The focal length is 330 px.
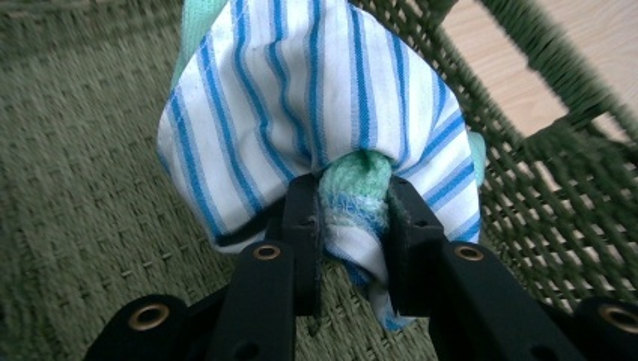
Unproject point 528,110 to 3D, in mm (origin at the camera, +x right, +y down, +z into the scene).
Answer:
(181, -61, 280)

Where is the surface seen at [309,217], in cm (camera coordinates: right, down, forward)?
(-0.2, 0.9, 8.0)

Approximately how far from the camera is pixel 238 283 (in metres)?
0.062

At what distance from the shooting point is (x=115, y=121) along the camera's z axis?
0.678 feet

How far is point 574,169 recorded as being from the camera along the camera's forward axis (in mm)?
154

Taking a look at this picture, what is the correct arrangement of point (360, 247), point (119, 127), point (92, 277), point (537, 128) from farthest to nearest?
point (537, 128) → point (119, 127) → point (92, 277) → point (360, 247)

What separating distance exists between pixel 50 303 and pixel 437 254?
7.65 inches

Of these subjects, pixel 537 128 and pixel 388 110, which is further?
pixel 537 128

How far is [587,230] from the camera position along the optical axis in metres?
0.162

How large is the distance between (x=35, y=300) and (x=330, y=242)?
0.566 feet

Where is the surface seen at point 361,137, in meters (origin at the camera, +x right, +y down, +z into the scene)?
(0.012, -0.012, 0.090)

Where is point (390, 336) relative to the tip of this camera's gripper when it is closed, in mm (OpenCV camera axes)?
(33, 85, 80)

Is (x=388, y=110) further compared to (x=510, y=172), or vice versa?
(x=510, y=172)

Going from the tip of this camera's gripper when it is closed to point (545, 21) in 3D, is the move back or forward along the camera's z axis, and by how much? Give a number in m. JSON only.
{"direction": "forward", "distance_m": 0.025}

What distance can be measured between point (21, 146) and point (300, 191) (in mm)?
197

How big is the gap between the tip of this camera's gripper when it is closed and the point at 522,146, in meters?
0.117

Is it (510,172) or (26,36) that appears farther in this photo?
(26,36)

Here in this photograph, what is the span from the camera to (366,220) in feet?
0.289

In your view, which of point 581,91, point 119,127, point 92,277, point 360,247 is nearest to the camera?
point 360,247

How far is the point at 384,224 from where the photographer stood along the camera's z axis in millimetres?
89

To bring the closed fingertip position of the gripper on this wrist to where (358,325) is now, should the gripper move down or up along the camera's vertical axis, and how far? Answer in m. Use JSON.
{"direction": "down", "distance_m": 0.078}

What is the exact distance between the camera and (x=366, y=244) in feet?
0.285

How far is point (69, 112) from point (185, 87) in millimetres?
156

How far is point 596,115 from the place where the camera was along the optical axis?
5.33 inches

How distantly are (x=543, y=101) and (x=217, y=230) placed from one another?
30.7 centimetres

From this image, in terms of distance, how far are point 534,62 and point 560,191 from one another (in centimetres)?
6.7

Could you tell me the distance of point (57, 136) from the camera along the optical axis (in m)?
0.196
